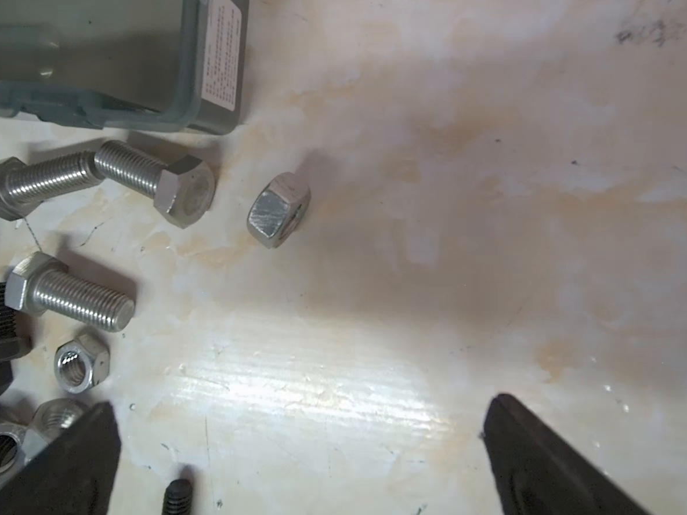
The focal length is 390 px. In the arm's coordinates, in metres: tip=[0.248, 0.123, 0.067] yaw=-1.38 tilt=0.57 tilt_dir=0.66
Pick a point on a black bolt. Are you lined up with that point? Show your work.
Black bolt: at (176, 494)
Going straight down, the gripper lands at: (351, 348)
Offset right in the picture: about -0.073 m
Offset up in the picture: about -0.062 m
Picture right, in the arm's axes = (cos(yaw), sin(yaw)) = (cos(-1.38), sin(-1.38)) = (0.190, -0.982)
Picture up, in the arm's axes = (-sin(yaw), cos(yaw)) = (0.982, 0.190)
Move = offset right * picture right + offset up * picture up = -0.073 * (0.190, -0.982) + (-0.062) * (0.982, 0.190) = (-0.075, 0.060) m
New position = tip + move = (0.248, 0.123) + (-0.075, 0.060) = (0.173, 0.183) m
Length of the move = sqrt((-0.075)^2 + 0.060^2) = 0.096 m
Lined up (within 0.02 m)? 0.096 >= 0.02, so no
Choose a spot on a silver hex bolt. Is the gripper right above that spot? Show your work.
Silver hex bolt: at (41, 287)
Going straight down, the gripper lands at: (351, 348)
Offset right in the picture: about -0.133 m
Offset up in the picture: about 0.018 m
Picture right, in the arm's axes = (cos(yaw), sin(yaw)) = (cos(-1.38), sin(-1.38)) = (0.190, -0.982)
Picture up, in the arm's axes = (-sin(yaw), cos(yaw)) = (0.982, 0.190)
Move = offset right * picture right + offset up * picture up = -0.133 * (0.190, -0.982) + 0.018 * (0.982, 0.190) = (-0.008, 0.134) m
New position = tip + move = (0.248, 0.123) + (-0.008, 0.134) = (0.240, 0.257) m
Length of the move = sqrt((-0.008)^2 + 0.134^2) = 0.134 m
Lined up (within 0.02 m)? 0.134 >= 0.02, so no
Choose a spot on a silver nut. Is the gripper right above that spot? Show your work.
Silver nut: at (277, 211)
Going straight down, the gripper lands at: (351, 348)
Offset right in the picture: about -0.023 m
Offset up in the picture: about 0.049 m
Picture right, in the arm's axes = (cos(yaw), sin(yaw)) = (cos(-1.38), sin(-1.38)) = (0.190, -0.982)
Picture up, in the arm's axes = (-sin(yaw), cos(yaw)) = (0.982, 0.190)
Move = offset right * picture right + offset up * picture up = -0.023 * (0.190, -0.982) + 0.049 * (0.982, 0.190) = (0.044, 0.032) m
New position = tip + move = (0.248, 0.123) + (0.044, 0.032) = (0.292, 0.155) m
Length of the move = sqrt(0.044^2 + 0.032^2) = 0.054 m
Lined up (within 0.02 m)? 0.054 >= 0.02, so no
